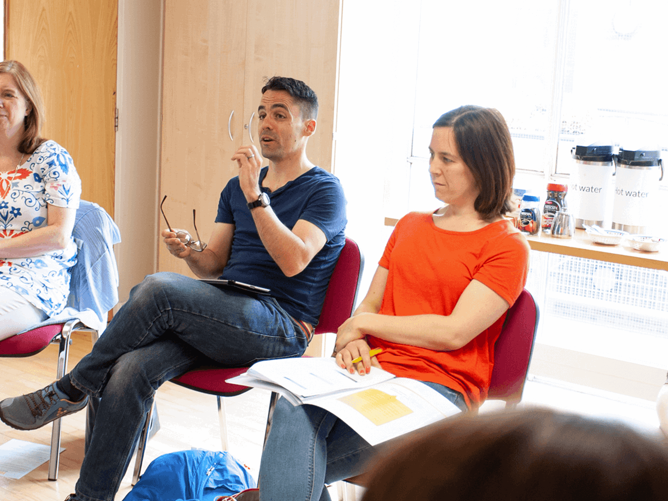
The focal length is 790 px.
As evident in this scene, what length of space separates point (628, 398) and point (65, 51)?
10.1 feet

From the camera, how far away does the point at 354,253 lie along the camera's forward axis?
7.44 feet

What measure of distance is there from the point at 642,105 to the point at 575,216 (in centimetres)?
72

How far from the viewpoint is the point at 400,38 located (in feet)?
12.0

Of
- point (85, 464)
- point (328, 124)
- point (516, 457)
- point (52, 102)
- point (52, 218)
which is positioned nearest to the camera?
point (516, 457)

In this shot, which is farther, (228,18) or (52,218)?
(228,18)

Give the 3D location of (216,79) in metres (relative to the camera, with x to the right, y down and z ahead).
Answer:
(-0.55, -0.81, 3.74)

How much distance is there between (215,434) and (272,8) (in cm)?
185

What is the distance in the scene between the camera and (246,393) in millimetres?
3383

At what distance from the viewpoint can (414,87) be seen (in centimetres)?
375

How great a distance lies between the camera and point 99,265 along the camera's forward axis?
2.72 metres

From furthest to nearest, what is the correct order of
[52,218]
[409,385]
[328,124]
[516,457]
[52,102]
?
[52,102] > [328,124] > [52,218] > [409,385] > [516,457]

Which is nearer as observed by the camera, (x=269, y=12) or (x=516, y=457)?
(x=516, y=457)

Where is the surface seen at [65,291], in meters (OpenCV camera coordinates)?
(-0.89, 0.13, 2.63)

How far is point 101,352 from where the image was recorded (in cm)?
214

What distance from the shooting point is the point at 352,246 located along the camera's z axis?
2283 millimetres

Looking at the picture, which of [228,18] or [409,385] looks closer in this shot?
[409,385]

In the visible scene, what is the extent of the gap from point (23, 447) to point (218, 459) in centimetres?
83

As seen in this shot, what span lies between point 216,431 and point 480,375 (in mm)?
1329

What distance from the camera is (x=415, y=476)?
12.8 inches

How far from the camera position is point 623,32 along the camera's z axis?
3.28 m

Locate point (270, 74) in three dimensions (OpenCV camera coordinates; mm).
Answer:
(-285, -790, 3550)

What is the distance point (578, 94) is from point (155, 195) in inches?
84.7
